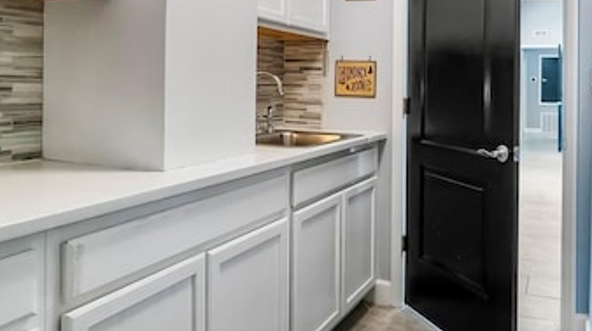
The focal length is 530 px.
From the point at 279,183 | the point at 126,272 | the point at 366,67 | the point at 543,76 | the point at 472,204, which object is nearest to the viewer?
the point at 126,272

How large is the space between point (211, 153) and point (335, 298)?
3.31 ft

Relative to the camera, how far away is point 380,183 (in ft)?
9.56

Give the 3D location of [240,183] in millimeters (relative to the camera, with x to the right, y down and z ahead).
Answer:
(-164, 51, 1683)

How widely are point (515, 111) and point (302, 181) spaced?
0.88 metres

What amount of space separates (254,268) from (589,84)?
1.74m

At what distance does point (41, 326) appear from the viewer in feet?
3.63

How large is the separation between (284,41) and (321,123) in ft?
1.74

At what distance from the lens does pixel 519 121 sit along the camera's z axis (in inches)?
78.5

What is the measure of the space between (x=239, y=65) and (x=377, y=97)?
1192mm

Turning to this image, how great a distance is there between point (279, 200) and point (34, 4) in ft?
3.25

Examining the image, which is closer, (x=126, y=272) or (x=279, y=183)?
(x=126, y=272)

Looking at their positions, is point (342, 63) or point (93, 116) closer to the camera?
point (93, 116)

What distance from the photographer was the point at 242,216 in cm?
169

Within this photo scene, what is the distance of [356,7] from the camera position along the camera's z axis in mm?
2910

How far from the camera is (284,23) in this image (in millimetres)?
2522

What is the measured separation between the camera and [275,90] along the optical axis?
10.1ft

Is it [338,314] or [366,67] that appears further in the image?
[366,67]

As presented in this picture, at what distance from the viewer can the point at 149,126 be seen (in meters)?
1.58

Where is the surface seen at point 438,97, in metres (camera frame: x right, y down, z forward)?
(0.69, -0.33, 2.49)

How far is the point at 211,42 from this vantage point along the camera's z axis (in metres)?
1.75

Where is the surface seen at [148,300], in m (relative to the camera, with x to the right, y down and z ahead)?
(-0.35, 0.32, 1.35)

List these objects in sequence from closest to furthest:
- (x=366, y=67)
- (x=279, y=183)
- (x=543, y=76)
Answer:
(x=279, y=183) < (x=366, y=67) < (x=543, y=76)
